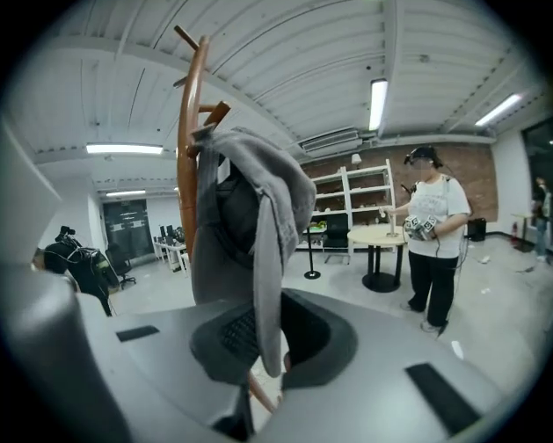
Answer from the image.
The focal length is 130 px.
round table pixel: (383,238)
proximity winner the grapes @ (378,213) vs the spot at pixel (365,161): grapes not found
